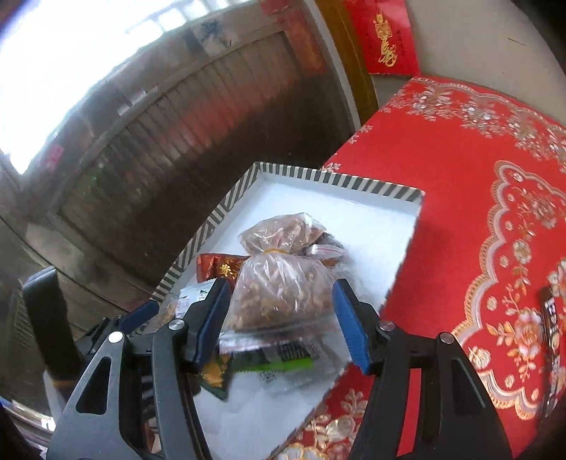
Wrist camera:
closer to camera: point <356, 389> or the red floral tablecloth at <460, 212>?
Point <356, 389> is closest.

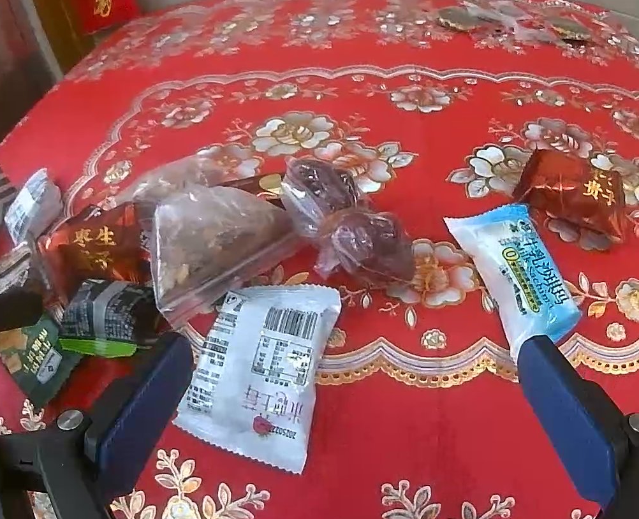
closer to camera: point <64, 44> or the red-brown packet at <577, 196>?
The red-brown packet at <577, 196> is closest.

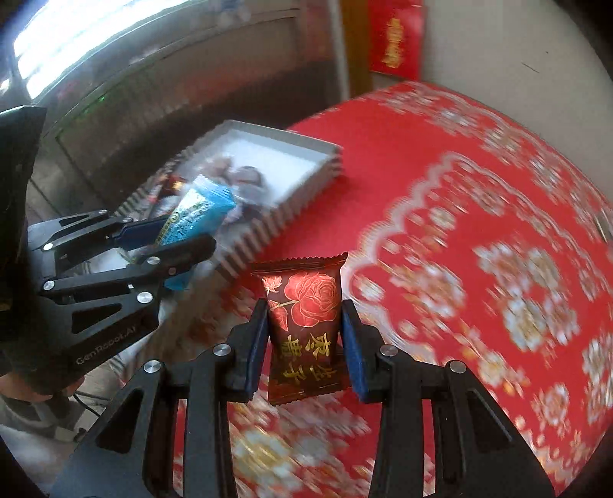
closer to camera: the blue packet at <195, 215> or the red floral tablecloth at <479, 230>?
The blue packet is closest.

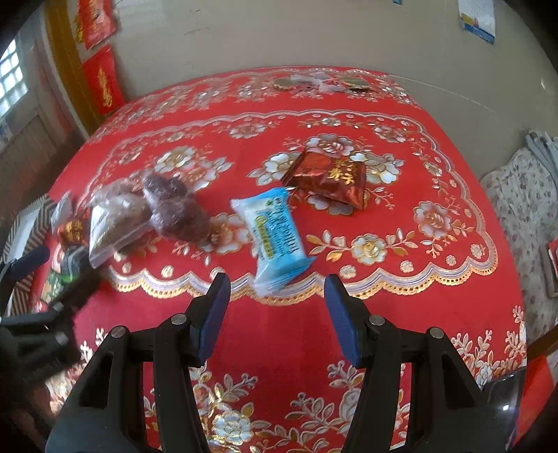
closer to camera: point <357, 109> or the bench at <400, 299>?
The bench at <400, 299> is closest.

